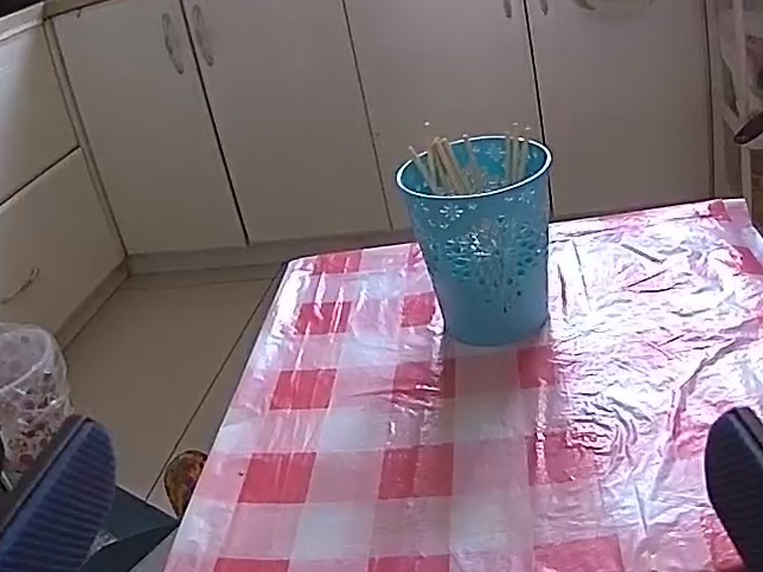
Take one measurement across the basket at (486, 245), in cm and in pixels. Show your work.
Actual size ≈ 10.8 cm
Edges: (423, 258), (547, 238)
Apparent size = √((547 − 423)² + (258 − 238)²) = 126 px
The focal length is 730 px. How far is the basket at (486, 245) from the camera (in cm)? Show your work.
Depth = focal length × actual size ÷ apparent size = 730 × 10.8 ÷ 126 = 62.6 cm
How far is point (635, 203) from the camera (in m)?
1.580
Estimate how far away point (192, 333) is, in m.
1.597
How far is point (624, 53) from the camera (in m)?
1.424
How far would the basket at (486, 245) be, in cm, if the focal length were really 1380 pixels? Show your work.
Depth = focal length × actual size ÷ apparent size = 1380 × 10.8 ÷ 126 = 118.3 cm
